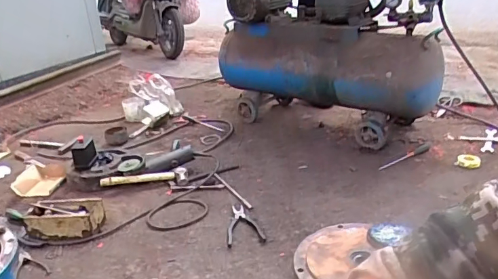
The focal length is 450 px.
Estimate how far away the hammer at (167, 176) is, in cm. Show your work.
Edge pixels: (101, 178), (187, 176)
Actual span parallel to the image plane: about 30.2 cm
Span in pixels = sqrt((187 - 101)^2 + (178 - 176)^2) = 86 px
Depth = focal length * actual span / span in pixels = 450 * 30.2 / 86 = 158.0 cm
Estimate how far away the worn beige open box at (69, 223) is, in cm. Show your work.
Edge pixels: (22, 221), (105, 217)
Actual span parallel to the image plane: about 24.7 cm
Span in pixels = sqrt((105 - 22)^2 + (221 - 217)^2) = 83 px
Depth = focal length * actual span / span in pixels = 450 * 24.7 / 83 = 133.9 cm
